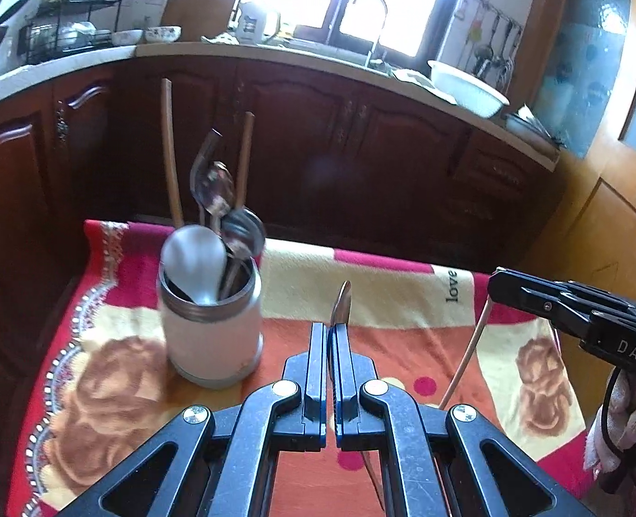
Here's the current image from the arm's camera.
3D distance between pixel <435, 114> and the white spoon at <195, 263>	92.7 centimeters
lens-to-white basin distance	81.2 centimeters
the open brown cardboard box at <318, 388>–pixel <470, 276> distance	not found
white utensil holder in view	yes
